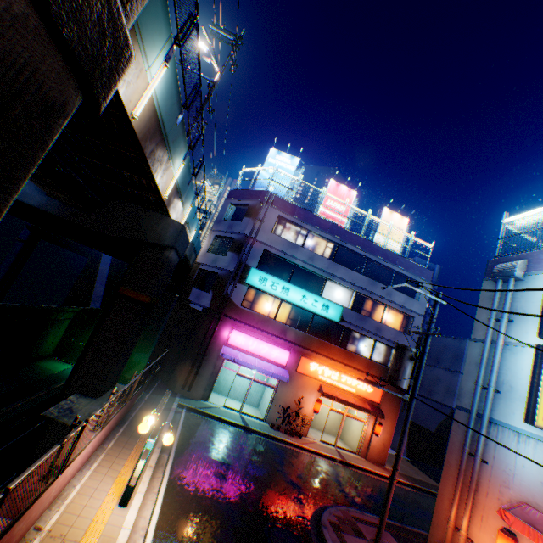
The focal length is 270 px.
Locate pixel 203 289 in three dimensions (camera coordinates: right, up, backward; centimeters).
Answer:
(-528, -141, -2100)

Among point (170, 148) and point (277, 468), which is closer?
point (170, 148)

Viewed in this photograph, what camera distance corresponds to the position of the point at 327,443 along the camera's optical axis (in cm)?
1978

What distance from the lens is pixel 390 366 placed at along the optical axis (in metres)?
11.0

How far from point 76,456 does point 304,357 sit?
15.3 meters

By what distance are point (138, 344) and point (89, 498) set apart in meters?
47.6

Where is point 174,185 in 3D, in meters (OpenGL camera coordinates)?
(-4.55, 4.03, -12.71)

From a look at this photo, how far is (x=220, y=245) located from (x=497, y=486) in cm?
1983

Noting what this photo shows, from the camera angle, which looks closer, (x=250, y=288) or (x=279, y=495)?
(x=279, y=495)

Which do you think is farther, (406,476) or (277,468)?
(406,476)

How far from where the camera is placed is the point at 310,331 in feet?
68.8

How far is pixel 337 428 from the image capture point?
75.5 ft

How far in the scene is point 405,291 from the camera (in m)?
23.3

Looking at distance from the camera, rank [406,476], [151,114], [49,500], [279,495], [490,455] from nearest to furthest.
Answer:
[49,500], [151,114], [490,455], [279,495], [406,476]

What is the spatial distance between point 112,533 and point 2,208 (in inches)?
293

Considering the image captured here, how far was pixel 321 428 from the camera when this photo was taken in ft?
74.5

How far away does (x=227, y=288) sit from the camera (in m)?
19.1

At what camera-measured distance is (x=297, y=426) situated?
63.5ft

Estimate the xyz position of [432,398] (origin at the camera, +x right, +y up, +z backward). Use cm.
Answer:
(1458, -1150, -2462)

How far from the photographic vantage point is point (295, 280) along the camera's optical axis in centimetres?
2134

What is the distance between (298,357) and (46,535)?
1590 cm

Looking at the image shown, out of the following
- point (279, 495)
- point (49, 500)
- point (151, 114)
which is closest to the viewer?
point (49, 500)

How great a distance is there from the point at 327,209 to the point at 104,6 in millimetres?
21640
